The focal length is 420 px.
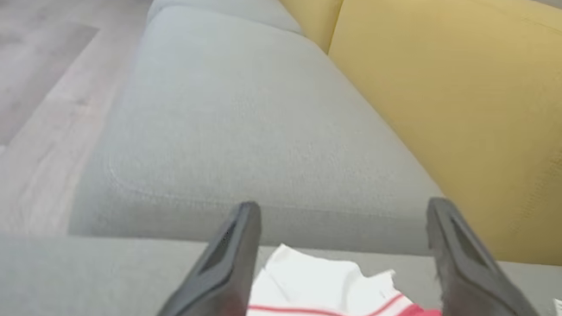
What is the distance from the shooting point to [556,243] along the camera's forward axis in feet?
2.032

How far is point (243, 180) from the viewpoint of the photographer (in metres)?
0.575

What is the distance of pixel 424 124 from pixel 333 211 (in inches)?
15.90

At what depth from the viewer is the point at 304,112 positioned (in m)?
0.779

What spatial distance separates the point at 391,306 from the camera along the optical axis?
35.0cm

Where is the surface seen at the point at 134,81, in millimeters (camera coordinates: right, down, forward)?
(-263, -138, 814)

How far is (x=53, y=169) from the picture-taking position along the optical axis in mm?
1101

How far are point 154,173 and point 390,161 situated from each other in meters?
0.386

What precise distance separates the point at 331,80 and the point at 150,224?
2.193ft

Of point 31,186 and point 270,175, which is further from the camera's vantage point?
point 31,186

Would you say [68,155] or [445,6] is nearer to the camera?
[445,6]

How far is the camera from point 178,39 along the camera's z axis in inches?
41.71

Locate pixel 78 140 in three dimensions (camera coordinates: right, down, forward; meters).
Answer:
(-0.549, -0.047, 1.240)

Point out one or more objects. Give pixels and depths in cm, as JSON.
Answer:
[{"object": "yellow cushion", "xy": [523, 106], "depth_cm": 62.1}]

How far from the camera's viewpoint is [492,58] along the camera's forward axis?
2.349 ft

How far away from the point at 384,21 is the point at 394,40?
0.102m

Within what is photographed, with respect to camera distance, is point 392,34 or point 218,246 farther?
point 392,34

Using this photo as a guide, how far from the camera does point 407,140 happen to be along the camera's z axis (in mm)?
928
